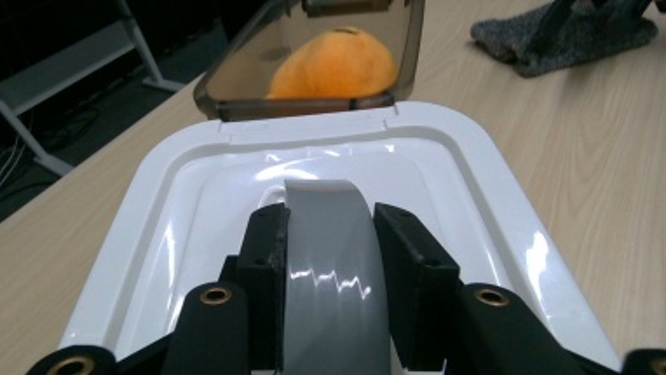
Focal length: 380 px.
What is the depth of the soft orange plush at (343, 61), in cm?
35.6
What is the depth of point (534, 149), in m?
0.360
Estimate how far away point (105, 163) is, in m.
0.488
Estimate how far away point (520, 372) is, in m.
0.051
